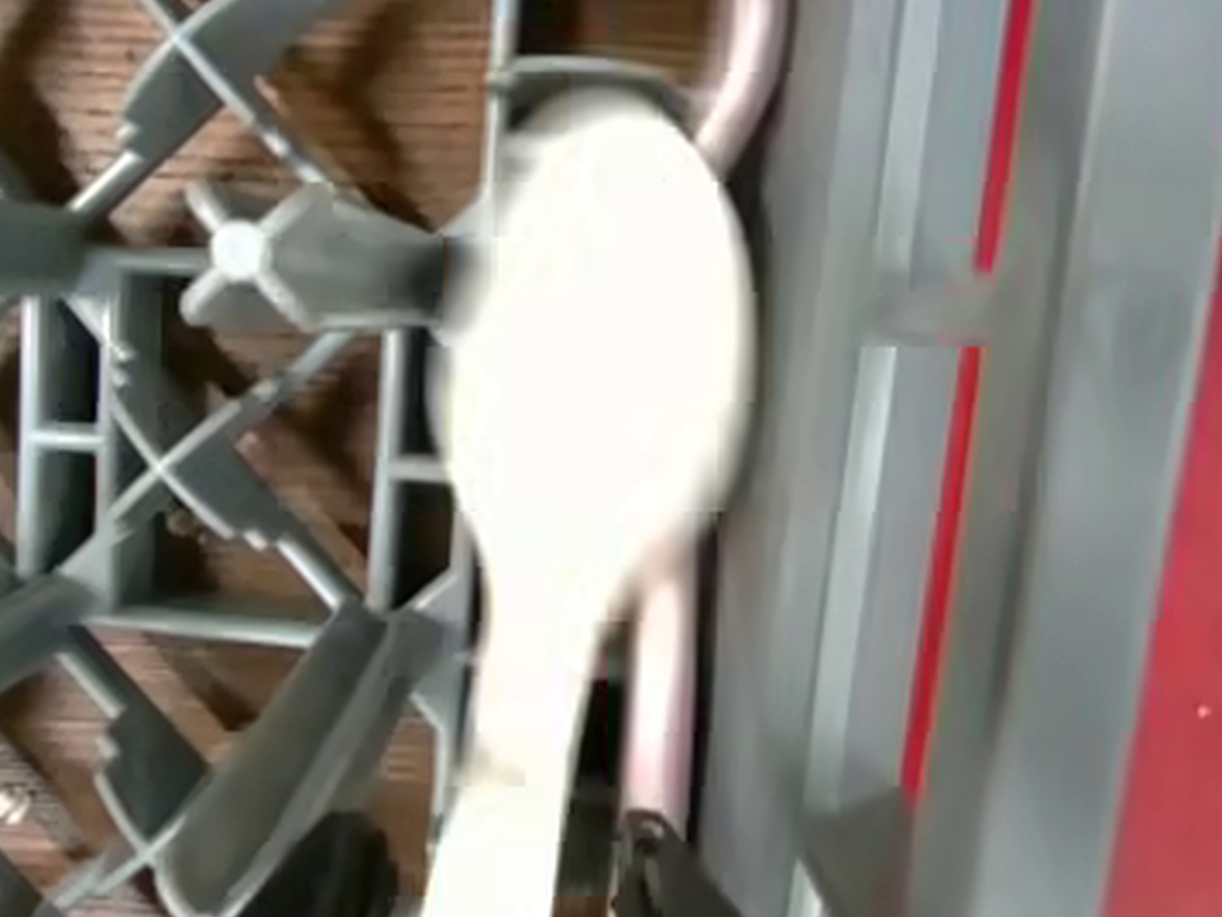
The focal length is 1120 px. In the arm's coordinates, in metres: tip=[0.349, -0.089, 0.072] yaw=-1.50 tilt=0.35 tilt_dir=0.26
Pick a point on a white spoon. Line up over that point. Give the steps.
White spoon: pixel (581, 334)
Where the gripper would land: (528, 635)
Error right in the image ≈ 0.007 m
Error up in the image ≈ 0.046 m
Image right, in the arm's axes = (cos(yaw), sin(yaw)) = (cos(-1.50), sin(-1.50)) = (0.071, -0.997)
Image up, in the arm's axes = (-sin(yaw), cos(yaw)) = (0.997, 0.071)
Move = error right · image right + error up · image up = 0.007 · (0.071, -0.997) + 0.046 · (0.997, 0.071) = (0.046, -0.004) m
Goal = tip + move = (0.349, -0.089) + (0.046, -0.004) = (0.395, -0.093) m
Length of the move = √(0.046² + (-0.004)²) = 0.046 m
Lined up to begin with (within 0.02 m)? 0.046 ≥ 0.02, so no
